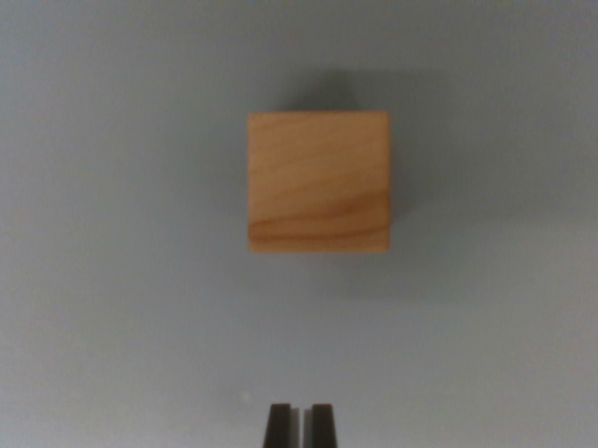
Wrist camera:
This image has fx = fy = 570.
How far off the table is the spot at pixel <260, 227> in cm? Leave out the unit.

4.1

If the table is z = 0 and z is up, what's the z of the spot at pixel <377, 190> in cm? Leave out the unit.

4.2

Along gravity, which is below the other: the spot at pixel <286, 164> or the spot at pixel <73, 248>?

spot at pixel <73, 248>

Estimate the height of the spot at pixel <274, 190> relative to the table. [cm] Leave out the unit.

4.1

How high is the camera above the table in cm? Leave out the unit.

21.8

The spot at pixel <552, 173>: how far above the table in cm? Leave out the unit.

0.0

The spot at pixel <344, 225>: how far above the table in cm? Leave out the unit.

4.1

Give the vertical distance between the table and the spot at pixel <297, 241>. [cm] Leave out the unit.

4.1

